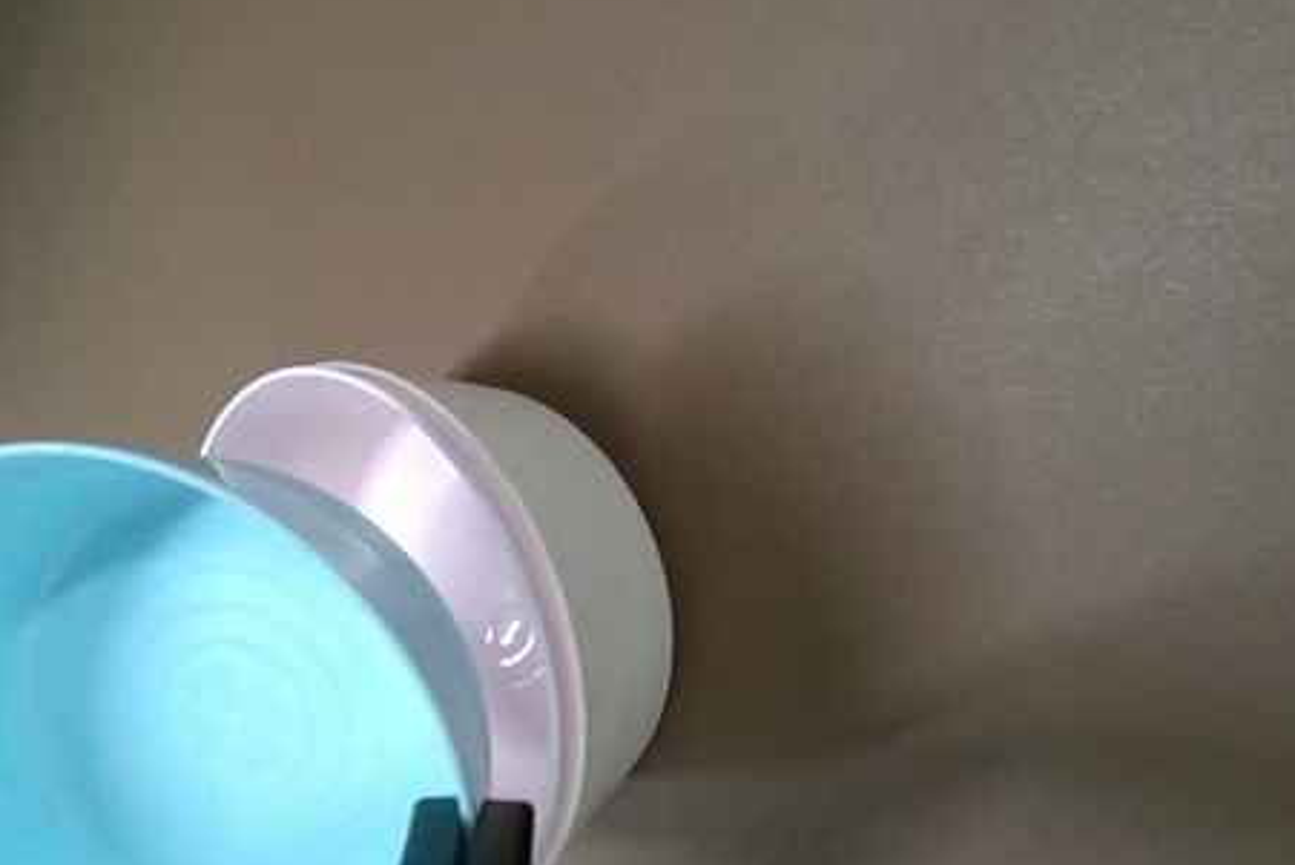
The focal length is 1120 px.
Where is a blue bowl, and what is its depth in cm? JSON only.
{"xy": [101, 762], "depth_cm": 19.9}
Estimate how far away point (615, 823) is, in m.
0.257
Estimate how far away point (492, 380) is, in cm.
26.1
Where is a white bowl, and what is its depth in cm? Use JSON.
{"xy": [587, 590], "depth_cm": 19.9}
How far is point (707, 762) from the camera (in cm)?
23.6
